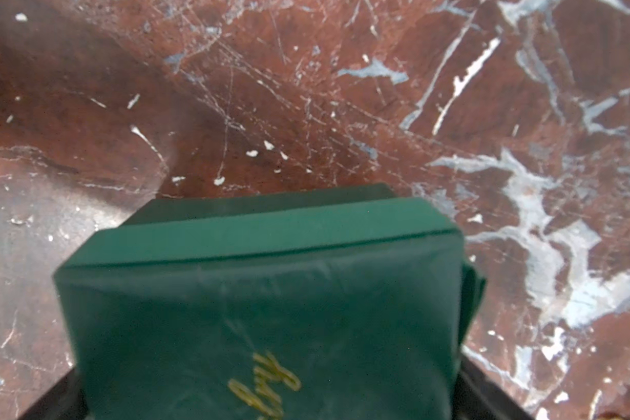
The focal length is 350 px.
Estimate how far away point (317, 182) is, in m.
0.12
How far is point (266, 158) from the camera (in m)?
0.12
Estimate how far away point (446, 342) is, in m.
0.07
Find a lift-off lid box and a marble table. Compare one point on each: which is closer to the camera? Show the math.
Lift-off lid box: at (259, 311), depth ≈ 7.0 cm
Marble table: at (323, 39), depth ≈ 11.0 cm
Comparison: 7.0 < 11.0
Closer: lift-off lid box
